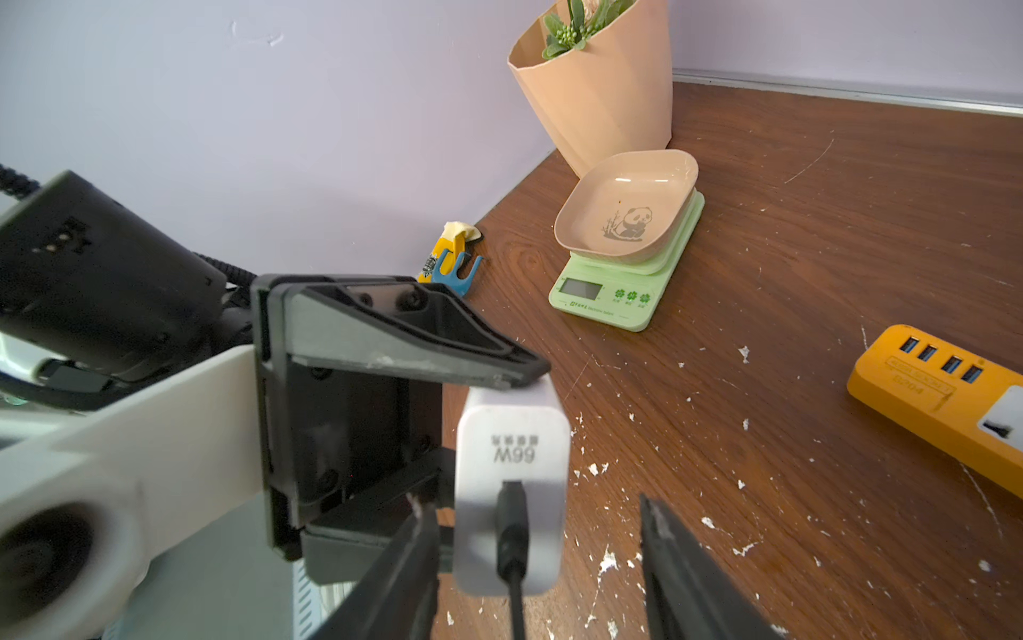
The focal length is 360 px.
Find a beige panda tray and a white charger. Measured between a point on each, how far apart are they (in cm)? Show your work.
Beige panda tray: at (619, 216), depth ≈ 42.8 cm
White charger: at (513, 425), depth ≈ 8.9 cm
Offset across the image ≈ 18.1 cm
Depth offset = 42.8 − 8.9 = 33.9 cm
Distance = √(offset across the image² + depth offset²) = √(18.1² + 33.9²) = 38.4 cm
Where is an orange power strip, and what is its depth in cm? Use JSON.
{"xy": [932, 385], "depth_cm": 22.4}
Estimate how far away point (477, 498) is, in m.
0.09
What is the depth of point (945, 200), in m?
0.30
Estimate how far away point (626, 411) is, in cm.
34.2
